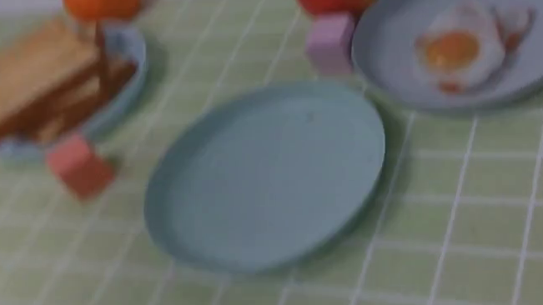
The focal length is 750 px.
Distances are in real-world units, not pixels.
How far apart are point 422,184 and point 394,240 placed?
0.047 m

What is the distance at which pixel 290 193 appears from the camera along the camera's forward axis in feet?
1.777

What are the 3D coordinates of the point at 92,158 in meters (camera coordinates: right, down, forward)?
(-0.142, 0.005, 0.618)

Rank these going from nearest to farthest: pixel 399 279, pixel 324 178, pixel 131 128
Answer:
pixel 399 279
pixel 324 178
pixel 131 128

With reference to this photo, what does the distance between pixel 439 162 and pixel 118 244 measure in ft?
0.817

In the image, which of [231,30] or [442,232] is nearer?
[442,232]

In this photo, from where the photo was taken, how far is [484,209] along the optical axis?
47.2 cm

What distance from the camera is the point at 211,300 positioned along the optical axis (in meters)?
0.510

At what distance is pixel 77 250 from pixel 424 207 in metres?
0.272

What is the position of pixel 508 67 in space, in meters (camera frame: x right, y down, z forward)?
(0.173, -0.063, 0.541)

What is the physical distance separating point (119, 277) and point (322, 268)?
157 millimetres

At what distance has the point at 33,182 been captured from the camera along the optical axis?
0.677 m

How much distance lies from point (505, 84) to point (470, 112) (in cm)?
3.2

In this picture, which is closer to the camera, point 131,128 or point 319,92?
point 319,92

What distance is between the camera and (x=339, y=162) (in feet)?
1.784

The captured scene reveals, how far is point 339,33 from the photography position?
0.598 metres

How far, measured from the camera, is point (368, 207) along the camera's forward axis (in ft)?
1.676

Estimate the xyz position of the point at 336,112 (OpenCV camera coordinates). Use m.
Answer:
(0.050, -0.031, 0.577)

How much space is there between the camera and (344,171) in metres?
0.535

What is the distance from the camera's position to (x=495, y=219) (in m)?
0.463

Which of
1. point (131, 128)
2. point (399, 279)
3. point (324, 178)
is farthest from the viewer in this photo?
point (131, 128)

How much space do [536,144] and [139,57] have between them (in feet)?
1.281
